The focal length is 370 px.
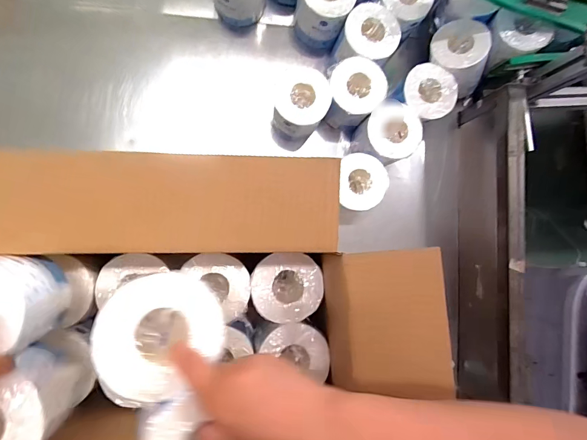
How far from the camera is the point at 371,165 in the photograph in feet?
2.08

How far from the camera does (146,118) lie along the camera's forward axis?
27.93 inches

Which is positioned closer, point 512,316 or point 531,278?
point 512,316

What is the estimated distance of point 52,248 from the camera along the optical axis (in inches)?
15.35

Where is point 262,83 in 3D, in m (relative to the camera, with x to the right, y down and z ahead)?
(-0.060, -0.268, 0.721)

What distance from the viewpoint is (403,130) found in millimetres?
640

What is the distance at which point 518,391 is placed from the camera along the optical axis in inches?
23.95

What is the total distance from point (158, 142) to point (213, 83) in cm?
15.8

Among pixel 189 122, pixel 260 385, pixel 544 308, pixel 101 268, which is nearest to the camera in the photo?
pixel 260 385

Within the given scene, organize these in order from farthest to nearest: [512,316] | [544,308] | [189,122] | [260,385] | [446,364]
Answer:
[544,308] > [189,122] > [512,316] > [446,364] > [260,385]

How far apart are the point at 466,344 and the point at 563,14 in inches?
24.98

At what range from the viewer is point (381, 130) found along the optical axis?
0.64 meters

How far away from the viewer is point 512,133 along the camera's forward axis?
0.62 metres

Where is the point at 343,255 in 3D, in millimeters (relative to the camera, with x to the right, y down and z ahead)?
(54, 38, 399)

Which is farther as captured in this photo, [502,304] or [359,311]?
[502,304]

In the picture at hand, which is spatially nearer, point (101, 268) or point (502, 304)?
point (101, 268)

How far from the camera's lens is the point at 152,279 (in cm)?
30.0

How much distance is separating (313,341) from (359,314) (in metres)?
0.12

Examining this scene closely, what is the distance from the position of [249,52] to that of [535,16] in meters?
0.52

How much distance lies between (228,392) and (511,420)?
191 millimetres

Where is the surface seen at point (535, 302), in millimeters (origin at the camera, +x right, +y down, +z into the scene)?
(693, 236, 1050)

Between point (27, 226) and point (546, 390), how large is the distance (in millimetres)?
1171

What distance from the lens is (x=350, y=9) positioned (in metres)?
0.64
